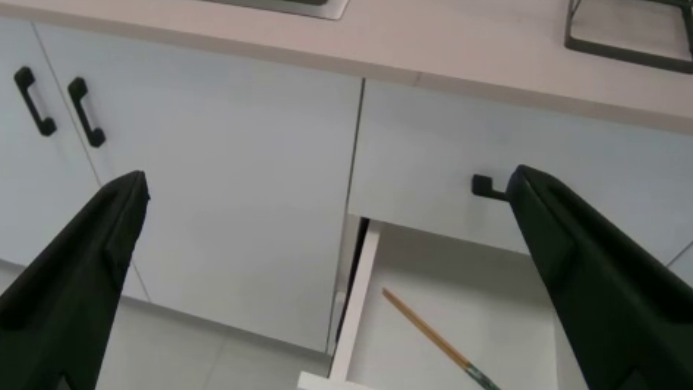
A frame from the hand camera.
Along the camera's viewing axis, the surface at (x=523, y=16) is 542 mm out.
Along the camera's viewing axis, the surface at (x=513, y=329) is 736 mm out.
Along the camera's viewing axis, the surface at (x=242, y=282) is 792 mm out.
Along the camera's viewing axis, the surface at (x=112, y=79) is 547 mm out.
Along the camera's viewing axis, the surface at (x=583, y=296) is 104 mm out.
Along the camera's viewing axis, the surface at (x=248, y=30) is 480 mm out.
